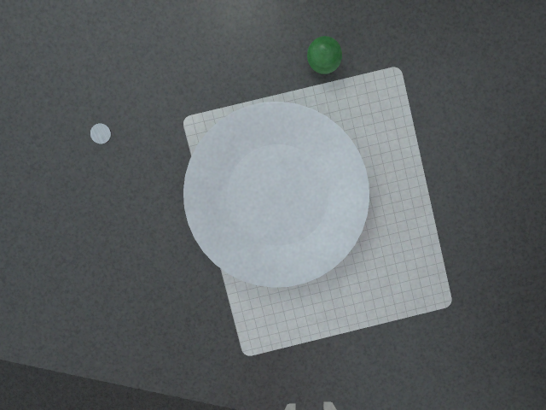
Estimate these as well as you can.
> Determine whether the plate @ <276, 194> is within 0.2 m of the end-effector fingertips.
No
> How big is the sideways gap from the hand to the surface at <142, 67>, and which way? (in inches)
Left: 7.5 in
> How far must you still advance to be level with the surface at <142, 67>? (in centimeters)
Approx. 29.1 cm
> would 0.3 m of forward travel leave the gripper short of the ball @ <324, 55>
No
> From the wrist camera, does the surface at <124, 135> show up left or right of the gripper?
Left
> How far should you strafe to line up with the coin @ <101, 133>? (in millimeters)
Left: 240 mm
